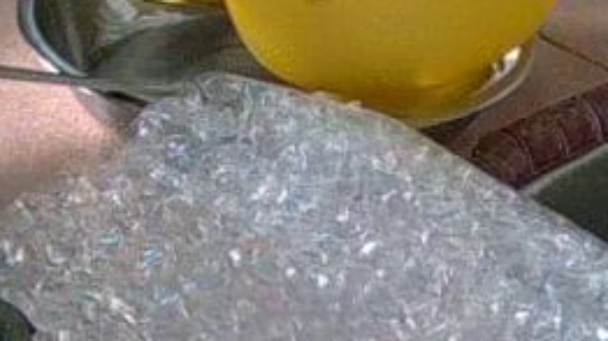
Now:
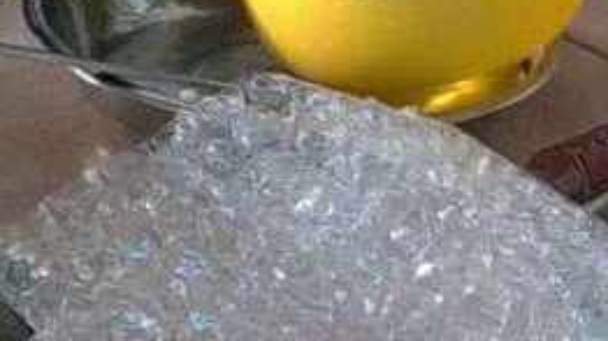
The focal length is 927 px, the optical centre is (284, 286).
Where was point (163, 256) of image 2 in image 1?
[129, 241]
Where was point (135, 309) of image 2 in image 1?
[105, 290]
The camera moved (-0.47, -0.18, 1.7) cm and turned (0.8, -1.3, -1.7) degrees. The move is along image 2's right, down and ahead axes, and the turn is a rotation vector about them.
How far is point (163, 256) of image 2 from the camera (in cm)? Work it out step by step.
In image 1: (129, 241)
Lens distortion: small
Without the rotation = (129, 241) rotated by (-0.8, 1.3, 1.7) degrees = (152, 250)
Shift in x = 152 − 163 = -11 px
Pixels from centre = 152 − 284 = -132 px
Depth = (focal length × move right − pixels from centre × move ahead) / shift = (927 × (-0.47) − (-132) × 1.7) / (-11) = (-435.69 − (-224.4)) / (-11) = -211.29 / (-11) = 19.2 cm
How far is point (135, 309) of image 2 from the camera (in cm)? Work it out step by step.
In image 1: (105, 290)
Lens distortion: small
Without the rotation = (105, 290) rotated by (-0.8, 1.3, 1.7) degrees = (126, 298)
Shift in y = 298 − 309 = -11 px
Pixels from centre = 298 − 286 = 12 px
Depth = (focal length × move down − pixels from centre × move ahead) / shift = (927 × (-0.18) − 12 × 1.7) / (-11) = (-166.86 − 20.4) / (-11) = -187.26 / (-11) = 17.0 cm
